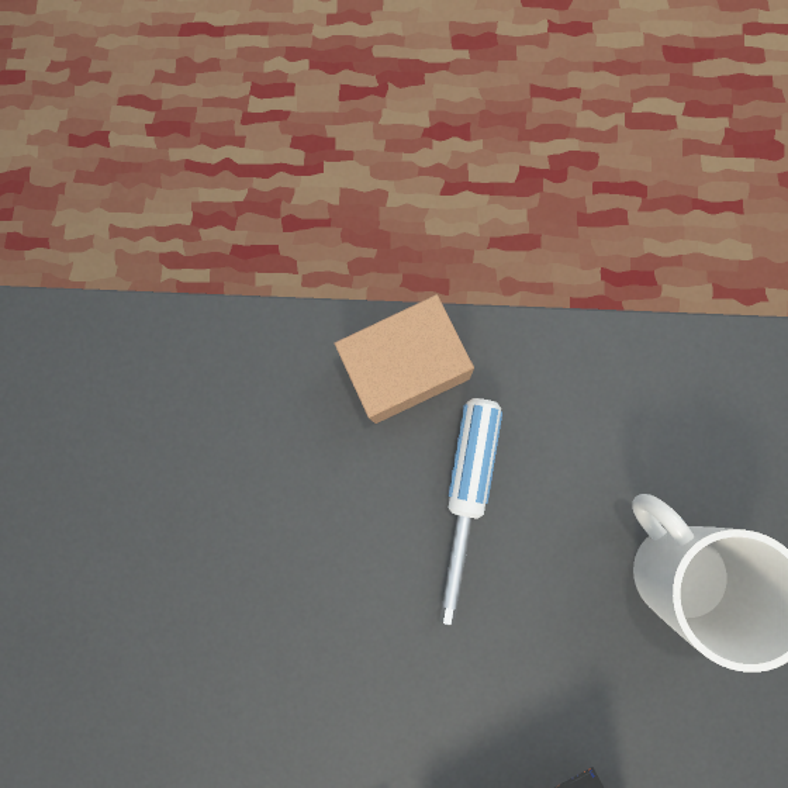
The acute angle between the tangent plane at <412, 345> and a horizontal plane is 0 degrees.
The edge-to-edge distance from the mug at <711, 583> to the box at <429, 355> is 12.2 cm.
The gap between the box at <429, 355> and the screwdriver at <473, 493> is 1.4 cm.
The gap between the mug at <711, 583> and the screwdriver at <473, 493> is 8.5 cm.
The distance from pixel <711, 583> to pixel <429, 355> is 23.0 cm.
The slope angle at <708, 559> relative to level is 0 degrees.
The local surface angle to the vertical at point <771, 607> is 4 degrees.
